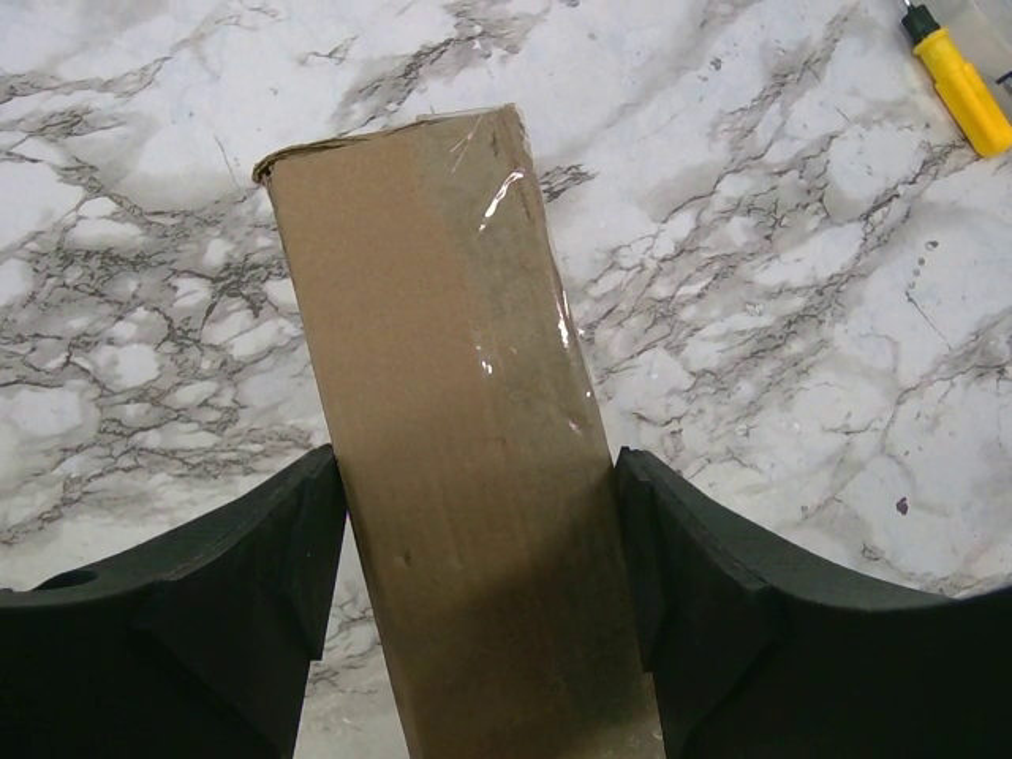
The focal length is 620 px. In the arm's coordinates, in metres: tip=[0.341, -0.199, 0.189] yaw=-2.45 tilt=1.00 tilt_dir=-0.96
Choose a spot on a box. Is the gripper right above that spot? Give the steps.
Box: at (462, 410)
Spot straight below the gripper: (483, 465)
Error right in the picture ≈ -0.005 m
Error up in the picture ≈ 0.012 m
Picture right, in the arm's axes = (cos(yaw), sin(yaw)) = (cos(-2.45), sin(-2.45)) = (-0.770, -0.638)
Picture up, in the arm's axes = (-sin(yaw), cos(yaw)) = (0.638, -0.770)
Move = error right · picture right + error up · picture up = -0.005 · (-0.770, -0.638) + 0.012 · (0.638, -0.770) = (0.012, -0.006) m
Goal = tip + move = (0.341, -0.199) + (0.012, -0.006) = (0.353, -0.205) m
Length of the move = √(0.012² + (-0.006)²) = 0.013 m
Lined up (within 0.02 m)? 0.013 < 0.02, so yes
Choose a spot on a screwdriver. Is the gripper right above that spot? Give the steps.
Screwdriver: at (965, 94)
Spot straight below the gripper: (483, 465)
Error right in the picture ≈ 0.298 m
Error up in the picture ≈ 0.217 m
Picture right, in the arm's axes = (cos(yaw), sin(yaw)) = (cos(-2.45), sin(-2.45)) = (-0.770, -0.638)
Picture up, in the arm's axes = (-sin(yaw), cos(yaw)) = (0.638, -0.770)
Move = error right · picture right + error up · picture up = 0.298 · (-0.770, -0.638) + 0.217 · (0.638, -0.770) = (-0.091, -0.357) m
Goal = tip + move = (0.341, -0.199) + (-0.091, -0.357) = (0.250, -0.556) m
Length of the move = √((-0.091)² + (-0.357)²) = 0.368 m
Lined up (within 0.02 m)? 0.368 ≥ 0.02, so no
